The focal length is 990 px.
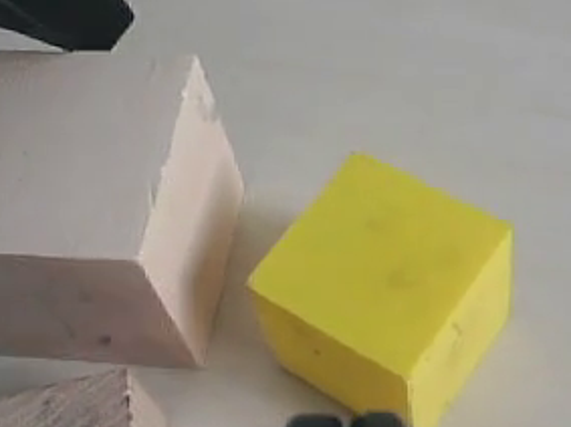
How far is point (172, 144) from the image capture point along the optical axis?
317 millimetres

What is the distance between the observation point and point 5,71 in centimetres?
34.4

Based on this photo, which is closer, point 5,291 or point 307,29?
point 5,291

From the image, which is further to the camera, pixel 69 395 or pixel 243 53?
pixel 243 53

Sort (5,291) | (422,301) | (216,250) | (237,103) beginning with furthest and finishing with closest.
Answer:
(237,103) → (216,250) → (5,291) → (422,301)

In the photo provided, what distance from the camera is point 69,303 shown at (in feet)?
1.069

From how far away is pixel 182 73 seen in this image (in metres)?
0.331

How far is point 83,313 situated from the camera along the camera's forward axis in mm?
332

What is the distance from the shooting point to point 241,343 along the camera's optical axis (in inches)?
14.30

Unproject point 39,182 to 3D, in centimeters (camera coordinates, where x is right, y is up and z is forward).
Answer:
(-7.6, 1.0, 31.4)

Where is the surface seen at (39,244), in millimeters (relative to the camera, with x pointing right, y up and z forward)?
(-73, -9, 301)

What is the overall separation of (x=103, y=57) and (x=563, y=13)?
7.99 inches

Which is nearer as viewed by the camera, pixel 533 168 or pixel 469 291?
pixel 469 291

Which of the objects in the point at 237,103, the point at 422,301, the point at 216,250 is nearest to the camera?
the point at 422,301

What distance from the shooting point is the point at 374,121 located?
1.342 feet

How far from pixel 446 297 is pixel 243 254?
11.2cm

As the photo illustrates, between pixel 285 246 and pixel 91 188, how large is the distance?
62mm

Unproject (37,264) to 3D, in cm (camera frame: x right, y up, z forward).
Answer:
(-7.5, -1.6, 30.5)

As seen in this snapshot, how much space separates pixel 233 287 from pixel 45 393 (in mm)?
91

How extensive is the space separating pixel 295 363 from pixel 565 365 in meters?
0.093

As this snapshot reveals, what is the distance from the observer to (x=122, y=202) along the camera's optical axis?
30.5 cm

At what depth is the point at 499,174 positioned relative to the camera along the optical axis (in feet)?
1.263

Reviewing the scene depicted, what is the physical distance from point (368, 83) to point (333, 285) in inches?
5.65
